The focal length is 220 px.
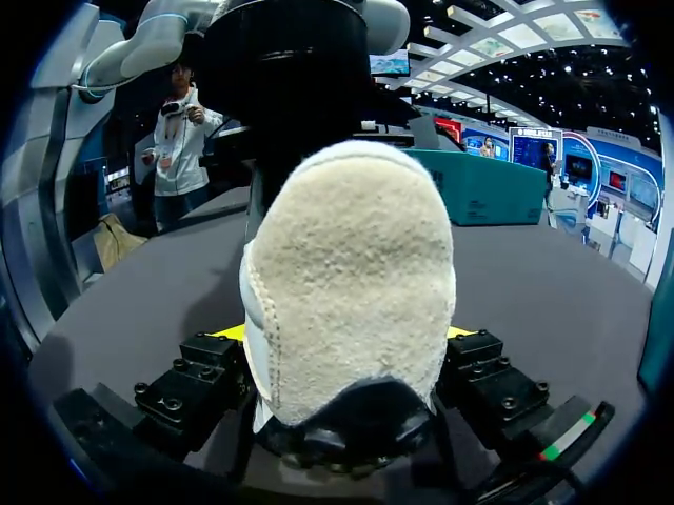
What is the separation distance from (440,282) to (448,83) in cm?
705.3

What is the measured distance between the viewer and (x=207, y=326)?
5.82 inches

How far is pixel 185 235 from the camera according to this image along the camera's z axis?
1.133 feet

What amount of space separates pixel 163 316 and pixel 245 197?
567 millimetres

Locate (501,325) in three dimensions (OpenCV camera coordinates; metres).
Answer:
(0.135, 0.071, 0.144)

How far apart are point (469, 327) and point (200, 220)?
20.57 inches

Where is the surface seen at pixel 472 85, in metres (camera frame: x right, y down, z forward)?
(3.572, -4.299, 4.213)

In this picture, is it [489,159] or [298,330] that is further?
[489,159]

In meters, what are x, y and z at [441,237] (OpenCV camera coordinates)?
(0.025, -0.001, 0.053)

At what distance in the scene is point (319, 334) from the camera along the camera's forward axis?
0.159 feet

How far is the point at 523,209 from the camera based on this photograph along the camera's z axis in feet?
1.286

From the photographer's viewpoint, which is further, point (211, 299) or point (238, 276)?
point (238, 276)

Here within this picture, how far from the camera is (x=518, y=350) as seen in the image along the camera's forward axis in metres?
0.115

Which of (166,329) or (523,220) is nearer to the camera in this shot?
(166,329)

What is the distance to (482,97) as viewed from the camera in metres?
4.634

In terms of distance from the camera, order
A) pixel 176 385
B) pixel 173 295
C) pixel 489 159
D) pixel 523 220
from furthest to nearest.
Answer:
pixel 523 220
pixel 489 159
pixel 173 295
pixel 176 385

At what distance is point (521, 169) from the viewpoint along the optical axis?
349 millimetres

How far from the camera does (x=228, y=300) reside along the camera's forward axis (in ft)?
0.603

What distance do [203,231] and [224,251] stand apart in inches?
4.97

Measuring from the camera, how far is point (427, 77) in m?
4.582

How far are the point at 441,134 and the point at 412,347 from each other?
10.188 ft

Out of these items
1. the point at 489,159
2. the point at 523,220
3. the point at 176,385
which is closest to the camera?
the point at 176,385

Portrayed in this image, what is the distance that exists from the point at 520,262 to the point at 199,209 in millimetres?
721
